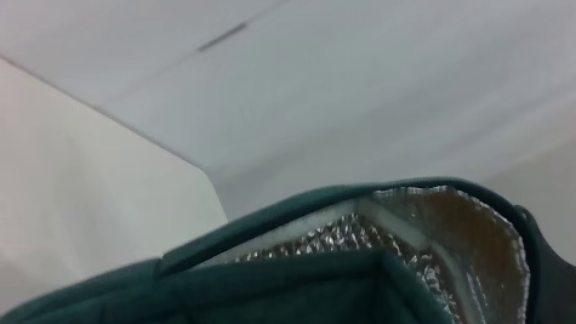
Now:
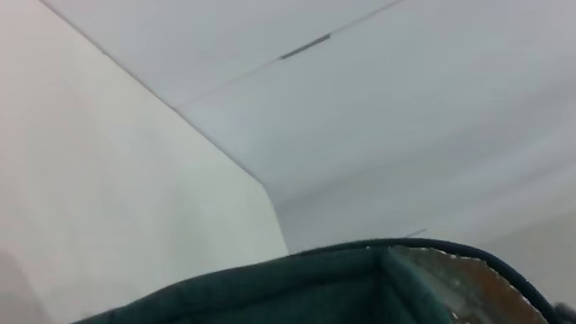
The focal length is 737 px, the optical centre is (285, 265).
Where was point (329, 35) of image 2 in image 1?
[245, 24]
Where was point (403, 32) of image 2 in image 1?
[320, 14]
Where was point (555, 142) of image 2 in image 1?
[496, 102]
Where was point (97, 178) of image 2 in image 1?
[8, 196]
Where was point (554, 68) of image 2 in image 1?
[482, 34]
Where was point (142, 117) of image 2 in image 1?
[59, 121]
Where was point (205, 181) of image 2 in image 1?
[135, 177]
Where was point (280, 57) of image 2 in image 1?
[198, 49]
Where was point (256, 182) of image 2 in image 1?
[195, 169]
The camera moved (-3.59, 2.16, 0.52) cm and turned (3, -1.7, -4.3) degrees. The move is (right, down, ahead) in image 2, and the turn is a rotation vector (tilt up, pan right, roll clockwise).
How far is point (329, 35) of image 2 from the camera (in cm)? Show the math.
In image 1: (245, 24)
Lens distortion: small
With the camera's turn undone = (245, 24) rotated by (-3, 1.7, 4.3) degrees = (284, 65)
Shift in x = 284 - 329 = -45 px
Pixels from centre = 284 - 285 = -1 px
Depth = (focal length * move right - pixels from centre * move ahead) / shift = (737 * (-3.59) - (-1) * 0.52) / (-45) = (-2645.83 - (-0.52)) / (-45) = -2645.31 / (-45) = 58.8 cm
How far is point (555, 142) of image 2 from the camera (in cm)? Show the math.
In image 1: (496, 102)
Lens distortion: small
With the camera's turn undone = (496, 102) rotated by (-3, 1.7, 4.3) degrees = (528, 158)
Shift in x = 528 - 555 = -27 px
Pixels from centre = 528 - 285 = 243 px
Depth = (focal length * move right - pixels from centre * move ahead) / shift = (737 * (-3.59) - 243 * 0.52) / (-27) = (-2645.83 - 126.36) / (-27) = -2772.19 / (-27) = 102.7 cm
